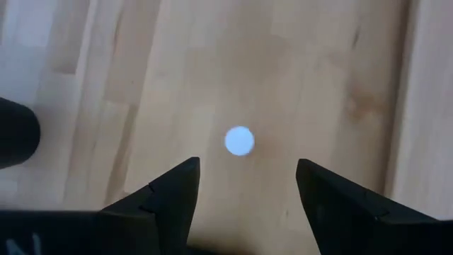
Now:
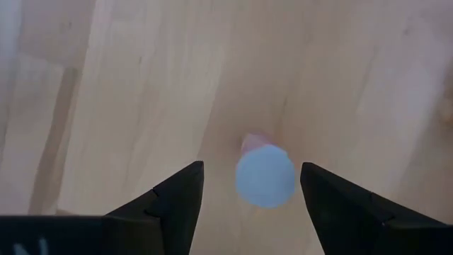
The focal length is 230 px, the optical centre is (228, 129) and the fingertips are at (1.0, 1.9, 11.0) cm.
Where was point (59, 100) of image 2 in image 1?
[126, 124]
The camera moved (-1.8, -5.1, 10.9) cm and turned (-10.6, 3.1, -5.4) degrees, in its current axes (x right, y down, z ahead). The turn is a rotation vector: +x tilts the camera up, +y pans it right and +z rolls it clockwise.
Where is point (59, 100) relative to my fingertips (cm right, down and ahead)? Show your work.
In image 1: (126, 124)
Lens distortion: small
With the camera's turn undone = (126, 124) rotated by (10.6, -3.1, 5.4) degrees = (111, 69)
Parallax in x = 111 - 59 = 52 px
Pixels from centre = 111 - 228 = -117 px
Depth = (focal length * move right - pixels from centre * move ahead) / parallax = (230 * (-1.8) - (-117) * 10.9) / 52 = (-414 - (-1275.3)) / 52 = 861.3 / 52 = 16.6 cm
Right of the camera ≈ -12.3 cm
Down from the camera ≈ -2.2 cm
From the fingertips = (right, down, depth) - fingertips = (-12.3, -2.2, 16.6) - (1.0, 1.9, 11.0) = (-13.3, -4.1, 5.6) cm
Between the fingers? no
